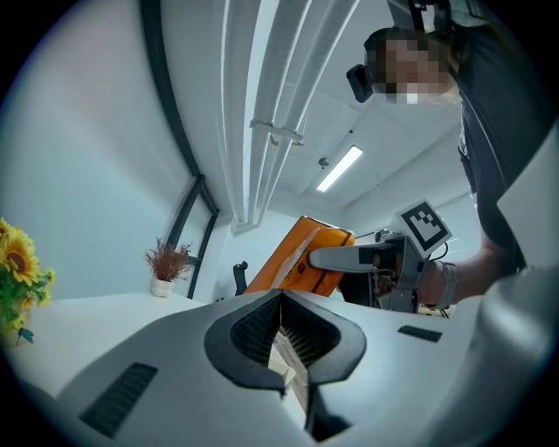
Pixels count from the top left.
Tell me which of the spot at column 256, row 308 and the spot at column 258, row 245 sits nearer to the lens. Reply in plain English. Should be the spot at column 256, row 308.
Please report the distance between the lens and the spot at column 159, row 209. Give it in centimeters. Reply in plain English. Around 84.7 cm.
Depth of the spot at column 369, row 175 from the viewer? Give it in centimeters. Reply in plain English. It's about 272.8 cm away.
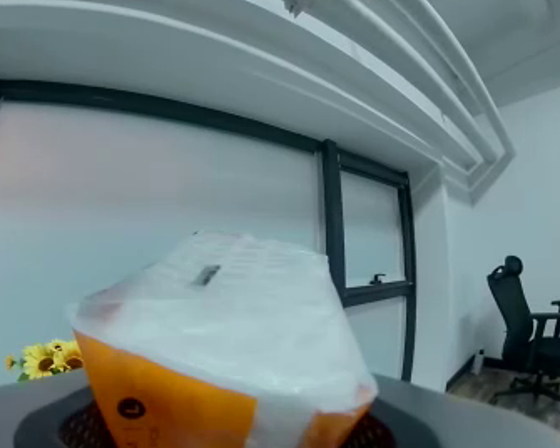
Tell me which of the spot at column 37, row 96 and the spot at column 293, row 243 sits nearer to the lens. Reply in plain English. Should be the spot at column 37, row 96.
Please report the distance between the lens and the spot at column 371, row 81. Give it in centimeters. Reply in plain English. Around 129.8 cm.
Depth of the spot at column 111, row 214 from the viewer? Give it in centimeters. Reply in plain English. It's about 82.2 cm away.
